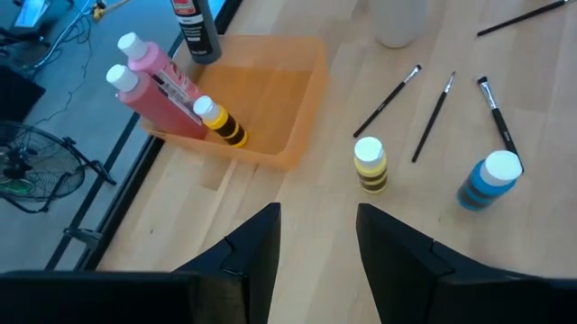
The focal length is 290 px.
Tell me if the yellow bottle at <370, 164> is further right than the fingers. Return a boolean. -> True
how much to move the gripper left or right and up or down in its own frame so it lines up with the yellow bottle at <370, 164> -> Right: 2.7 inches; down: 1.6 inches
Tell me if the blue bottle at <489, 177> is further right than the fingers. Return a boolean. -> True
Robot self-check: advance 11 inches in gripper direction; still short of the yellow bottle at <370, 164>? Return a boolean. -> False
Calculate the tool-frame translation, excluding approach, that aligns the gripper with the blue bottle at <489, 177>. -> Right: 6.3 inches; down: 1.5 inches
